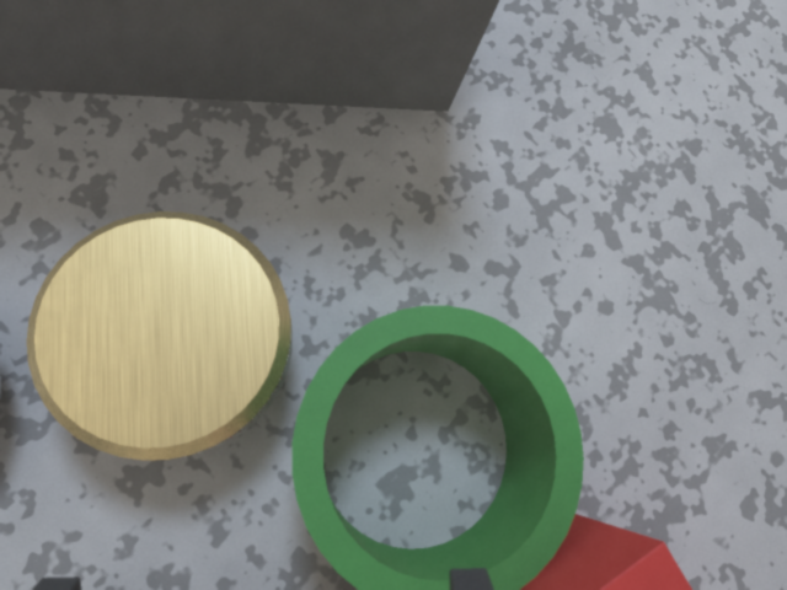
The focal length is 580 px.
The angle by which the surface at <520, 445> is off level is 90 degrees.
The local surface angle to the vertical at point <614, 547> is 0 degrees.
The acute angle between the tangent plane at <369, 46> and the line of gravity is 0 degrees.
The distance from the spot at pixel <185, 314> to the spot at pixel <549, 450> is 13.1 centimetres.
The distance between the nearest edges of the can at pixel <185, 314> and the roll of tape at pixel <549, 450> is 1.0 centimetres.
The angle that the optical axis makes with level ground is 74 degrees.
